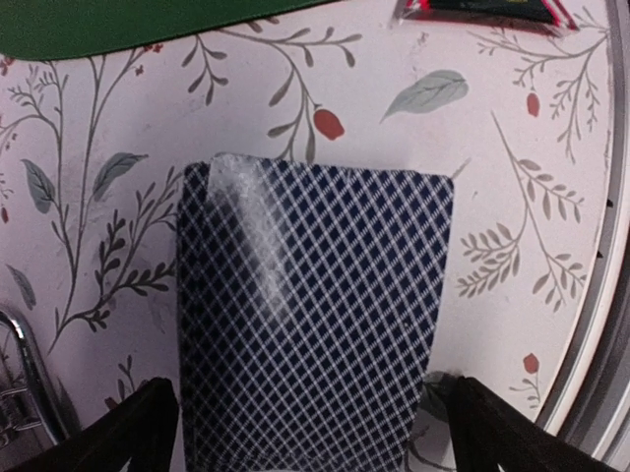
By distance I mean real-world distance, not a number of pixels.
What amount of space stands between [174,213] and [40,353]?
9.8cm

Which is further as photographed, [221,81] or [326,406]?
[221,81]

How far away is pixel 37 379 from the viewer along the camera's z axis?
4.14 inches

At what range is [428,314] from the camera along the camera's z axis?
7.5 centimetres

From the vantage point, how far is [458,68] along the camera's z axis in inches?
3.61

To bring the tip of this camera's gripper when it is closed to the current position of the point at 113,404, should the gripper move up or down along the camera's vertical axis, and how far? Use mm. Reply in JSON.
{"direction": "down", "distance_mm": 18}

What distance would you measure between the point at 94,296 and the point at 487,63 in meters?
0.160

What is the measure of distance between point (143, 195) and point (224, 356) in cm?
6.1

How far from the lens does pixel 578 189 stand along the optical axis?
3.49 inches

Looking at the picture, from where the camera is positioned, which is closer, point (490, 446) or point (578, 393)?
point (490, 446)

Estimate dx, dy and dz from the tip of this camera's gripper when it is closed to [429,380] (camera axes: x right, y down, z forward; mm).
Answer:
(37, -5, 1)

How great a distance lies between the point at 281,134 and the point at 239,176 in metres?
0.028

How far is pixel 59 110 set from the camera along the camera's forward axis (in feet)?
0.346

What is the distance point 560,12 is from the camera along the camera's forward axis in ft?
0.273

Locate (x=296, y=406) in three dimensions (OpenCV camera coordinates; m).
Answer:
(-0.004, 0.044, 0.077)

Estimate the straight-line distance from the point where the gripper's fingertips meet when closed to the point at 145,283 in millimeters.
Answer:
67

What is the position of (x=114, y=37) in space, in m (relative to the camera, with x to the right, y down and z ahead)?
(-0.077, -0.076, 0.101)

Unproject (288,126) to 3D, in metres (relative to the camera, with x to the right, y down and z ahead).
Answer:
(-0.007, -0.031, 0.097)

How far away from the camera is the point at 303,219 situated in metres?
0.075

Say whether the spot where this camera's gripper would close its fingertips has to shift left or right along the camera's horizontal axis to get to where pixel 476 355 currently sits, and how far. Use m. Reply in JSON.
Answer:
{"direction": "right", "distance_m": 0.052}

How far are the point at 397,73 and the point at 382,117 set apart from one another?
0.016 m

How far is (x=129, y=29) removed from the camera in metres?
0.100

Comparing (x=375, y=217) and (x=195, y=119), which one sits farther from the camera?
(x=195, y=119)

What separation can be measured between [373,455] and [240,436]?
37 mm

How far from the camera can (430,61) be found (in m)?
0.092
